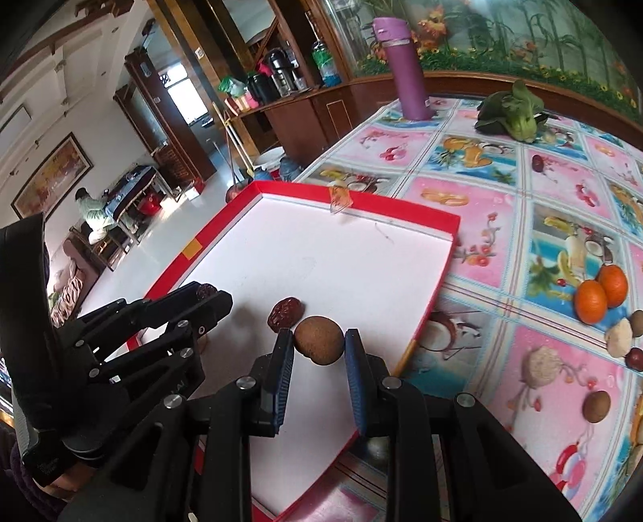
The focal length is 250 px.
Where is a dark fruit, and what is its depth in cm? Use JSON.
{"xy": [286, 312], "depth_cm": 17.9}
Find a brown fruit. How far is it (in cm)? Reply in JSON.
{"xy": [318, 336], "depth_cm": 11.5}
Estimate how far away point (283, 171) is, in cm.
153.3
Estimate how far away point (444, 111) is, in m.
0.388
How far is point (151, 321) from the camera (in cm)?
14.2
